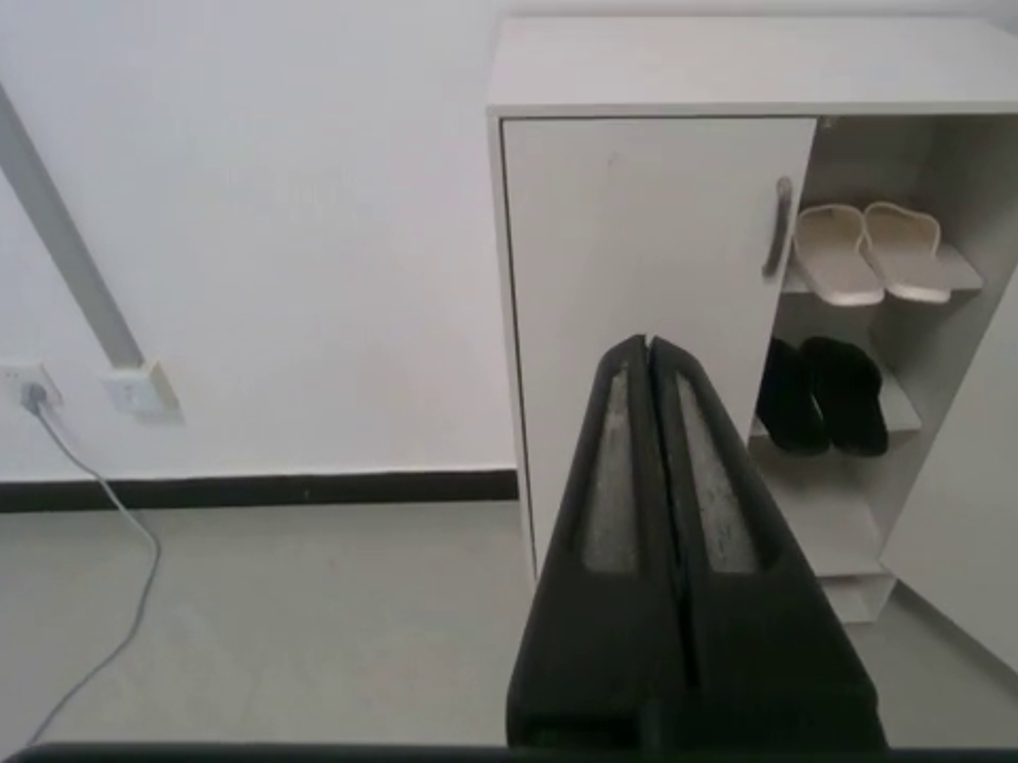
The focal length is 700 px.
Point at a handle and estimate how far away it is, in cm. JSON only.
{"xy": [785, 181], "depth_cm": 59.1}
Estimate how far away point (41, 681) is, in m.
1.02
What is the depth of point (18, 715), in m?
0.99
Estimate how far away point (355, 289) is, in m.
0.98
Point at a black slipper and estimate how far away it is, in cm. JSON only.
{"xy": [845, 374], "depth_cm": 94.2}
